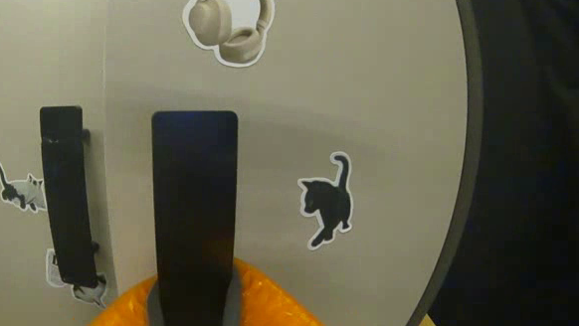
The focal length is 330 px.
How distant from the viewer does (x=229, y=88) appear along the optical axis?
148 millimetres

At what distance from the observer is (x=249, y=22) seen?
0.143m

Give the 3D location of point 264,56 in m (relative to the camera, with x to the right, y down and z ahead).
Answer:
(-0.010, -0.059, 0.149)

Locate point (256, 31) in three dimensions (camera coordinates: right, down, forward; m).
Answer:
(-0.013, -0.073, 0.145)

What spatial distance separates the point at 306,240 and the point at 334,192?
0.034m

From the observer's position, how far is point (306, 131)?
16.5 centimetres

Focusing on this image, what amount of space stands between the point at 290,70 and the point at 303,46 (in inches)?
0.63

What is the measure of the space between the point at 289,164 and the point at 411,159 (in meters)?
0.082

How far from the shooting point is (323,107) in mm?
164

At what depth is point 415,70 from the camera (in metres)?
0.179

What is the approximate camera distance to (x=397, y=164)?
190mm

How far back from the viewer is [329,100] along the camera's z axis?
164 mm

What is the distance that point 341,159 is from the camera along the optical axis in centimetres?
17.5

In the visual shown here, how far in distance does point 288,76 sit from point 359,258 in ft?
0.439

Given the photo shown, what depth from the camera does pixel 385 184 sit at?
7.47 inches

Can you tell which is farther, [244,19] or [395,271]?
[395,271]

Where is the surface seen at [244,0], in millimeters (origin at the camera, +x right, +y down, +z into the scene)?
(-17, -92, 140)

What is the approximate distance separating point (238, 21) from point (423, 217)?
0.181 metres

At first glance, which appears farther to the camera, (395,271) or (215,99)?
(395,271)
